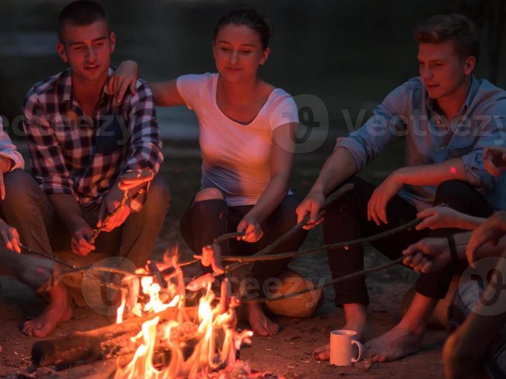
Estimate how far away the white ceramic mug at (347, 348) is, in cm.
484.4
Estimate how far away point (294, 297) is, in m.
5.488
